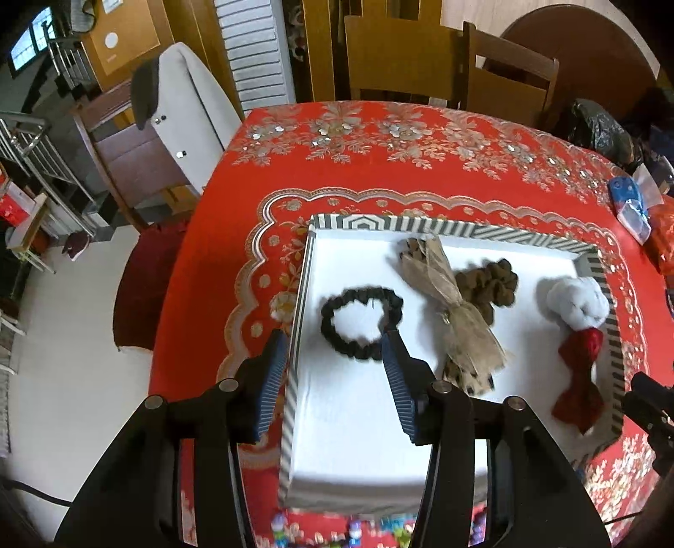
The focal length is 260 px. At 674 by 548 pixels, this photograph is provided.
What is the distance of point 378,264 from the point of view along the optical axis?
23.0 cm

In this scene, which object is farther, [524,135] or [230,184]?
[524,135]

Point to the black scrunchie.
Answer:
[360, 322]

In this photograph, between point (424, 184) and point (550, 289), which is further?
point (424, 184)

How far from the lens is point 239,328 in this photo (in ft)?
0.689

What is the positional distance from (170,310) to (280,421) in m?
0.152

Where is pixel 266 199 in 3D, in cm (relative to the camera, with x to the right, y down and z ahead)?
(-7.9, -8.4, 27.9)

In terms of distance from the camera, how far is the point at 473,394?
0.534ft

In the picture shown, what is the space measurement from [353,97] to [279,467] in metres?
0.928

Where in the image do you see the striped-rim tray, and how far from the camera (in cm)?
[459, 229], 21.3 cm

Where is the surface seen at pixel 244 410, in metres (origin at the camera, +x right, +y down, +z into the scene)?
(-0.029, 0.043, 0.070)

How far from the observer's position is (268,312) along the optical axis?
21.6 centimetres

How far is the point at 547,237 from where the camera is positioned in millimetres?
202

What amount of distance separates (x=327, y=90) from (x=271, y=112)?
528 millimetres

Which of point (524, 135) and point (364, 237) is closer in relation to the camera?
point (364, 237)

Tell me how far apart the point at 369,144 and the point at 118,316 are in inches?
30.50

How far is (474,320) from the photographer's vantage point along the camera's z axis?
0.539 feet

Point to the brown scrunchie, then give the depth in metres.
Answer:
[489,286], 0.194 metres

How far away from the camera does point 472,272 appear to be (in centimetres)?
20.2

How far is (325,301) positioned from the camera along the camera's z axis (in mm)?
216
